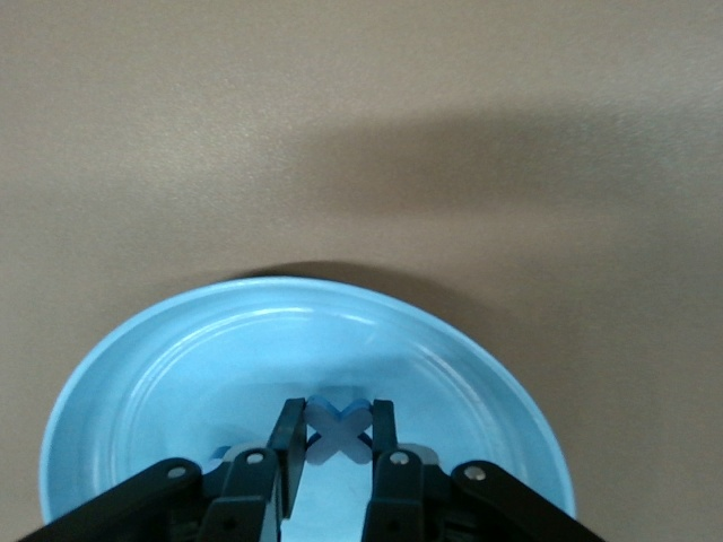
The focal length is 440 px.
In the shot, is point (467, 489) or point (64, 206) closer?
point (467, 489)

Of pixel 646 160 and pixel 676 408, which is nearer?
pixel 646 160

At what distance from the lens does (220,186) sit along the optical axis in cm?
15.9

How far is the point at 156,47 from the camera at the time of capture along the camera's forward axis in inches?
5.86

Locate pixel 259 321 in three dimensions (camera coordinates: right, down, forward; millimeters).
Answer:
(-39, 17, 160)

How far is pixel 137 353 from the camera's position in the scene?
16.0 centimetres

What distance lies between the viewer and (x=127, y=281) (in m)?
0.171

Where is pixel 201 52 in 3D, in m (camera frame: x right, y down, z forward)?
(-0.056, -0.076, 0.148)

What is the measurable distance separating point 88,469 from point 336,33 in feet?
0.623

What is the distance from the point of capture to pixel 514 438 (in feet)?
0.515

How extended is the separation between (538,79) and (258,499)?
0.482 ft

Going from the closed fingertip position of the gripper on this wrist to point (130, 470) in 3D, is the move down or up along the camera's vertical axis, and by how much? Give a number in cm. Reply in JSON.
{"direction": "down", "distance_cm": 1.9}

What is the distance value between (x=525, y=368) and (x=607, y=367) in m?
0.030

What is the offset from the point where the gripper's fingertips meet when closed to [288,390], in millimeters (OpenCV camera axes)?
(-20, -18, 7)

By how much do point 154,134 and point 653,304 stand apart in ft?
0.627

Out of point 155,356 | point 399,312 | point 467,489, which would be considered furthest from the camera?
point 155,356

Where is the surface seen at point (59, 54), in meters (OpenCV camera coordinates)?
(-0.107, -0.077, 0.152)

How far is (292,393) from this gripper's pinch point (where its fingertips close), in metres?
0.025

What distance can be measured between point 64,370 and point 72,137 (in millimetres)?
96

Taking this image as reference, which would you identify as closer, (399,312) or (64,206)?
(399,312)

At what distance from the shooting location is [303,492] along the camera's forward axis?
18.2 centimetres

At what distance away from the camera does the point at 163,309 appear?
0.142 m

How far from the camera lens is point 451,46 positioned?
0.468ft

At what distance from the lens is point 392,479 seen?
10.8cm

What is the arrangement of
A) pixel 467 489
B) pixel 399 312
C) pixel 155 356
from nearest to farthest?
pixel 467 489
pixel 399 312
pixel 155 356

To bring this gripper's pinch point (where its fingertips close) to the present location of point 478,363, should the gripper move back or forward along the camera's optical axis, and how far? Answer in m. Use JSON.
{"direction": "back", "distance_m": 0.022}

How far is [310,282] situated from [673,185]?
0.127m
